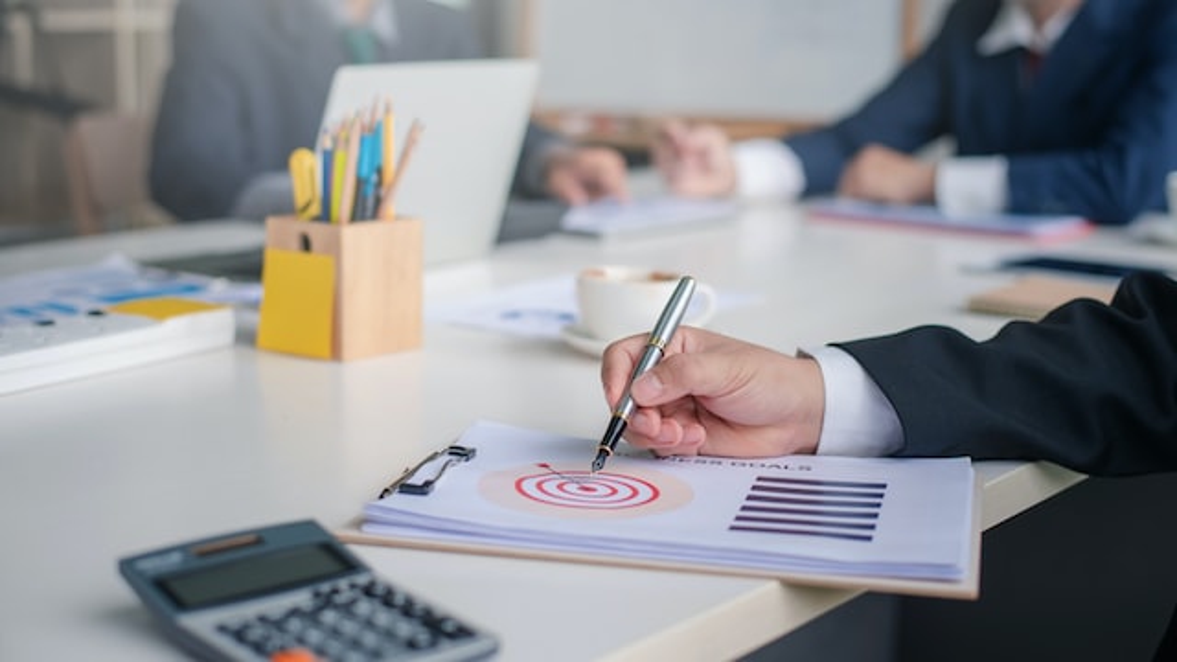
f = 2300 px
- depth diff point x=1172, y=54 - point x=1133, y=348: 1.0m.
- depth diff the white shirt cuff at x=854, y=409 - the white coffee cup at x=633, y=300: -0.2m.
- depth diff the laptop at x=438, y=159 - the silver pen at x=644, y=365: 0.5m.
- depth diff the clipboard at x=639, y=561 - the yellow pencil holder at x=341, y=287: -0.4m.
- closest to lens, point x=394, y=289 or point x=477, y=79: Point x=394, y=289.
